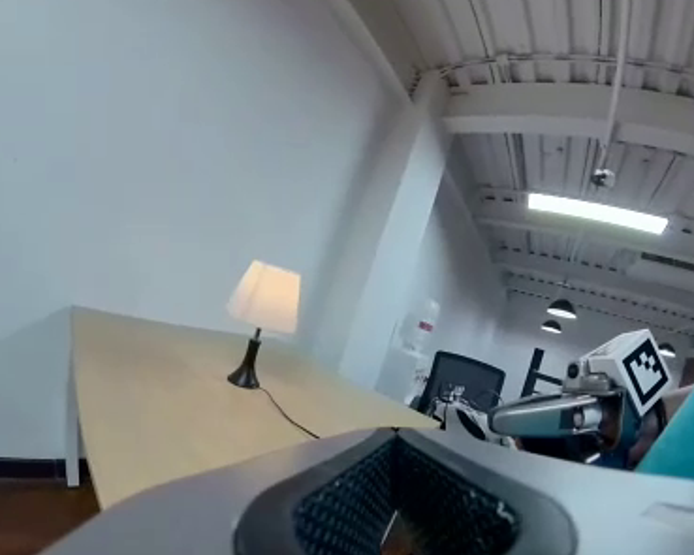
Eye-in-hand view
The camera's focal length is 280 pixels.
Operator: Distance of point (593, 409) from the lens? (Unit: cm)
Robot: 19.6cm
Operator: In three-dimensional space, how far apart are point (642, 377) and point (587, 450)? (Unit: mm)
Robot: 95mm
